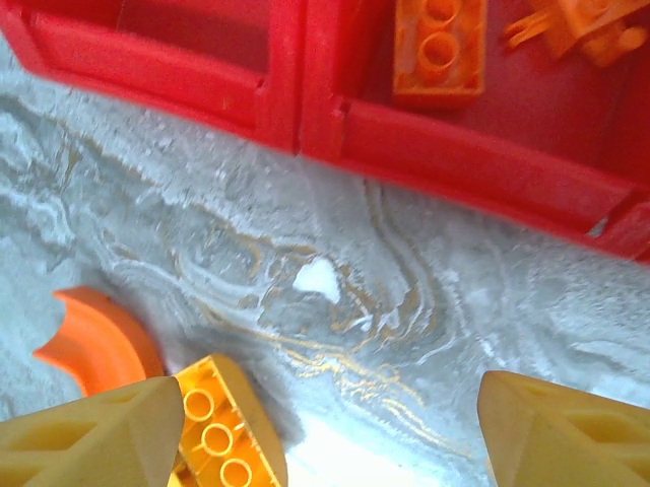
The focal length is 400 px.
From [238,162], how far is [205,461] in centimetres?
12.8

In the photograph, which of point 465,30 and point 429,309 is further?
point 429,309

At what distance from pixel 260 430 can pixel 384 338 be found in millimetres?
64

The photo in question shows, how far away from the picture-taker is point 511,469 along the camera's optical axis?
0.260 feet

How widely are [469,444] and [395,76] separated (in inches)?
6.06

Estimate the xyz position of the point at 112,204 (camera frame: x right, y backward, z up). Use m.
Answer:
(-0.103, -0.189, 0.019)

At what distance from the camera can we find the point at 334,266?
17.5 centimetres

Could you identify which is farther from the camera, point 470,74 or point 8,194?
point 8,194

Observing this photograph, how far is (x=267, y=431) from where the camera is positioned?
16.8 cm

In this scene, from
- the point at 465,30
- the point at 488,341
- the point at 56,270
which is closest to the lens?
the point at 465,30

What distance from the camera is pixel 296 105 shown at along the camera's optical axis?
0.419ft

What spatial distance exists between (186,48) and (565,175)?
6.43 inches

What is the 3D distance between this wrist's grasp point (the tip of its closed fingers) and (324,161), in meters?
0.08

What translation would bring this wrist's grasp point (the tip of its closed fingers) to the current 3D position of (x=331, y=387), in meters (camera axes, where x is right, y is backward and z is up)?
(0.001, -0.083, -0.028)

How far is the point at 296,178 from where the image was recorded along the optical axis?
0.18 meters

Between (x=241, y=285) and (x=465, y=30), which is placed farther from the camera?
(x=241, y=285)

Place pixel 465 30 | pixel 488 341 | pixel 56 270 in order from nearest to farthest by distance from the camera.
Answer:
pixel 465 30, pixel 488 341, pixel 56 270

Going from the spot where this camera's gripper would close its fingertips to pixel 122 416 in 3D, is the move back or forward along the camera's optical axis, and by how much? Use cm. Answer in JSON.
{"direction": "back", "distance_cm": 2.3}

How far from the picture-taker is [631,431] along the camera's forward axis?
0.07 metres

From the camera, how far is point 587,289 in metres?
0.16

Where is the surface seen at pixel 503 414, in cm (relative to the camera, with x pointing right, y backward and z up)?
(3.7, -8.2, -3.6)

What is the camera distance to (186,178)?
0.18m

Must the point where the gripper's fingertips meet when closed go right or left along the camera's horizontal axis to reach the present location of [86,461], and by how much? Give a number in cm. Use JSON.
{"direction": "left", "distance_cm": 3.7}

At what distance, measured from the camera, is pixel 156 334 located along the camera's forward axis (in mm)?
187

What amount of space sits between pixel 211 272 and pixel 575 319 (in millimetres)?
158

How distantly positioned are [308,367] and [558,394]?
0.12 metres

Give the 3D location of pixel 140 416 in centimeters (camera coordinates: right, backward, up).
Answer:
(-3.5, -7.5, -3.3)
